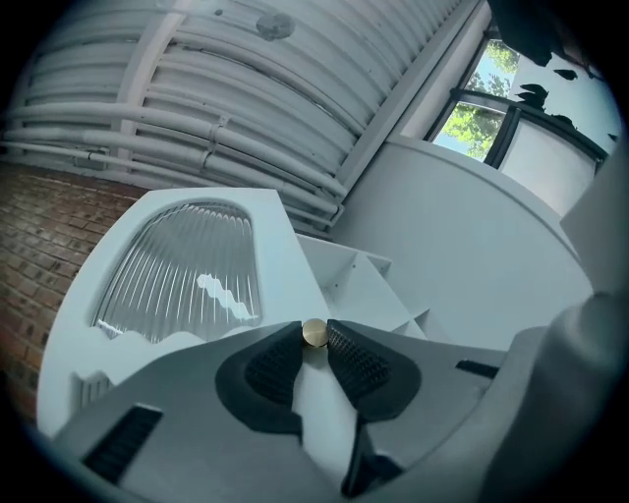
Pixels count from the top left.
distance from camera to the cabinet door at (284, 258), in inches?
It's about 6.3 inches away.

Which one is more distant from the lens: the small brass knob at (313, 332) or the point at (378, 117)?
I think the point at (378, 117).

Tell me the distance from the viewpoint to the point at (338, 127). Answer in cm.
Depth: 123.0 centimetres.

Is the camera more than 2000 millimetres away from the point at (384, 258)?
No

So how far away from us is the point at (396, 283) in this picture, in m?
Estimated at 0.768 metres.

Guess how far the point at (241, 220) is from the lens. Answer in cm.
Maybe 20.6 centimetres.

